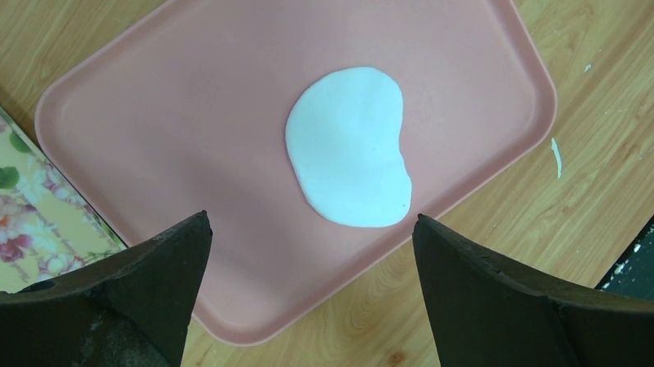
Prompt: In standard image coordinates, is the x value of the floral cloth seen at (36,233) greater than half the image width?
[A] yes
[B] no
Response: [B]

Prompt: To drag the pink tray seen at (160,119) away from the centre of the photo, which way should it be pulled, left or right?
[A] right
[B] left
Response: [B]

